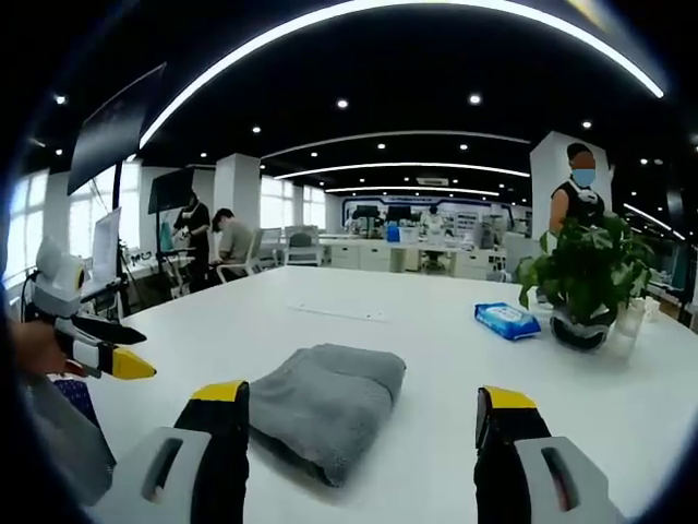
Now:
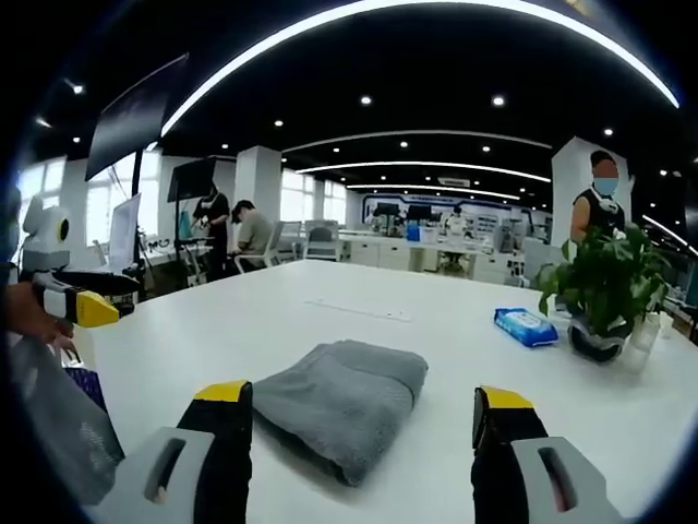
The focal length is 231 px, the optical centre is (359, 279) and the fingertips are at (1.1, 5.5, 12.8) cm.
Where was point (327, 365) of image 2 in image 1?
[306, 369]
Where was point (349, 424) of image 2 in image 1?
[329, 425]
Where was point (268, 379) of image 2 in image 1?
[252, 384]
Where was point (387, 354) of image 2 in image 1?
[365, 355]
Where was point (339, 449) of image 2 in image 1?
[320, 450]
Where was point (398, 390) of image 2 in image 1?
[376, 390]
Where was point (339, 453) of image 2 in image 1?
[320, 454]
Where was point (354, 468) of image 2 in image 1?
[335, 469]
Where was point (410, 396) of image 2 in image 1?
[388, 396]
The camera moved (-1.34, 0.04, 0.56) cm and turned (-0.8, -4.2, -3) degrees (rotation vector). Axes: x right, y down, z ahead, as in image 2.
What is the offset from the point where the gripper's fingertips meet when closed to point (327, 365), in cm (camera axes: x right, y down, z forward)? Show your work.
Same point in image 1: (306, 369)
Lens distortion: small
Corrected for the turn = (306, 369) rotated by (0.8, 4.2, 3) degrees = (319, 362)
Shift in x = 319 - 327 = -8 px, too small to triangulate
Estimated depth ≈ 27.8 cm
Right of the camera ≈ -4.0 cm
Down from the camera ≈ 10.9 cm
From the fingertips = (right, down, depth) - fingertips = (-4.0, 10.9, 27.8) - (1.1, 5.5, 12.8) = (-5.1, 5.4, 15.0) cm
Would the fingertips close on that exact spot? no
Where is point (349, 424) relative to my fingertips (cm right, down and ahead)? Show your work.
Same point in image 1: (329, 425)
Lens distortion: too large to triangulate
Estimated depth ≈ 18.1 cm
Right of the camera ≈ -0.9 cm
Down from the camera ≈ 13.2 cm
From the fingertips = (right, down, depth) - fingertips = (-0.9, 13.2, 18.1) - (1.1, 5.5, 12.8) = (-2.0, 7.7, 5.3) cm
Would the fingertips close on that exact spot? no
